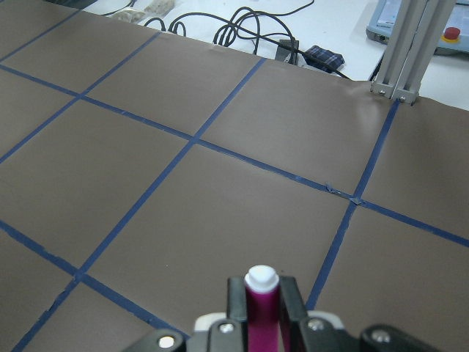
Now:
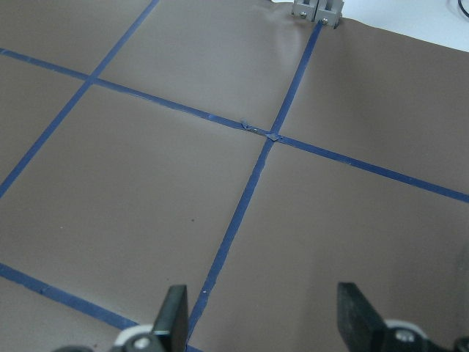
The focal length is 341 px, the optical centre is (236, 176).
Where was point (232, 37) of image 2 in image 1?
[316, 109]
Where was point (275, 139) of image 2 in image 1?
[358, 203]
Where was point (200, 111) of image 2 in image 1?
[288, 173]
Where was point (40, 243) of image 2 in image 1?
[149, 278]
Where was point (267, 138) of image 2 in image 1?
[351, 202]
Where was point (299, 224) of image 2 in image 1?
[383, 286]
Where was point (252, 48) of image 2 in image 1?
[334, 120]
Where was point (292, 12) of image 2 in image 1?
[371, 90]
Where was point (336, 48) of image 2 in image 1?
[413, 123]
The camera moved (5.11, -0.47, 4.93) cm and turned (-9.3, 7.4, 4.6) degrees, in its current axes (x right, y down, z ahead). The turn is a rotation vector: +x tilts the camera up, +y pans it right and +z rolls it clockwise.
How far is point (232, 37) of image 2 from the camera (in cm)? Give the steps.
Match in image 1: (316, 109)
Lens distortion: small
With the camera's turn undone = (316, 109) rotated by (9.3, -7.4, -4.6) degrees = (265, 46)
Disparity in x = 265 - 232 = 33 px
Pixels from centre = 265 - 236 = 29 px
Depth = (focal length * move right - pixels from centre * move ahead) / disparity = (341 * 5.11 - 29 * 4.93) / 33 = (1742.51 - 142.97) / 33 = 1599.54 / 33 = 48.5 cm
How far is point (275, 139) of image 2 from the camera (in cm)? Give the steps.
Match in image 1: (358, 203)
Lens distortion: small
With the camera's turn undone = (358, 203) rotated by (9.3, -7.4, -4.6) degrees = (310, 140)
Disparity in x = 310 - 275 = 35 px
Pixels from centre = 310 - 236 = 74 px
Depth = (focal length * move right - pixels from centre * move ahead) / disparity = (341 * 5.11 - 74 * 4.93) / 35 = (1742.51 - 364.82) / 35 = 1377.69 / 35 = 39.4 cm
